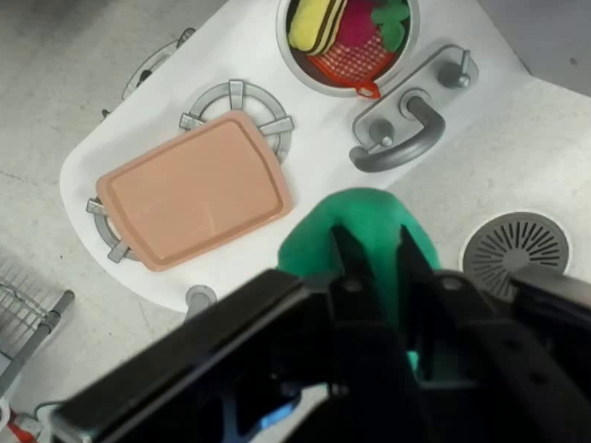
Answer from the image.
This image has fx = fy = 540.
Quick one: the surface at (589, 176) nearer the lens than the surface at (287, 0)? True or false? Answer: False.
Find the distance between the surface at (227, 17) and the camera. Answer: 62.8 cm.
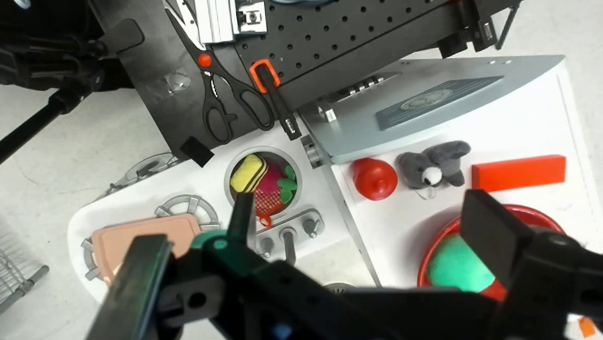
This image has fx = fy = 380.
Quick one: the surface at (346, 175) nearer the lens than the surface at (325, 223)? True or false? Answer: True.
Find the distance between the surface at (379, 279) and the camera. Answer: 43.8 cm.
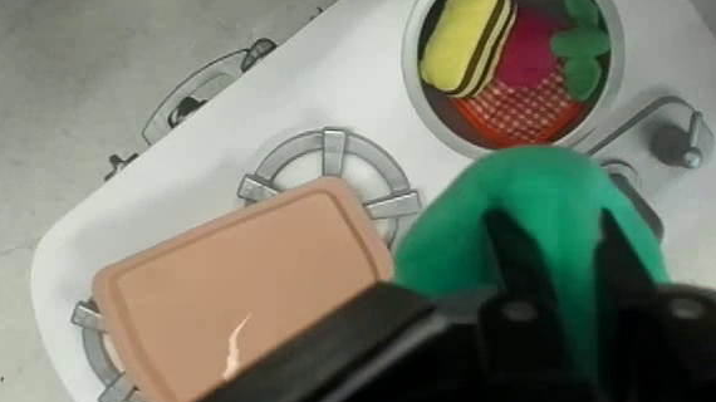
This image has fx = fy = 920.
Quick one: the surface at (309, 5) nearer the lens than the surface at (53, 305)? True or false? Answer: False.
Find the distance between the surface at (53, 189) and the camera. Answer: 121.7 cm.
